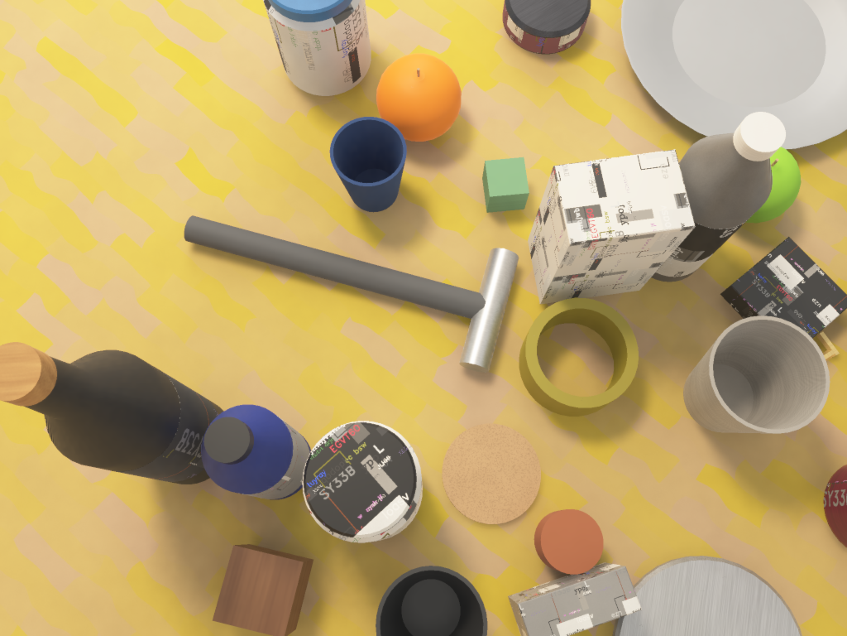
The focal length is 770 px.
**Question:** closest to cam between the cup located at <370, 161> and the cylinder located at <569, 541>?
**Answer:** The cylinder is in front.

**Question:** So how far away from us is the block located at <505, 185> in this picture in inches?
**Answer:** 27.5 inches, roughly.

**Question:** How far away does the box located at <788, 290> sit from the point where this was shot in inches?
**Answer:** The depth is 26.8 inches.

**Question:** Looking at this photo, what's the depth of the spot at <600, 504> in inches?
**Answer:** Somewhere near 25.9 inches.

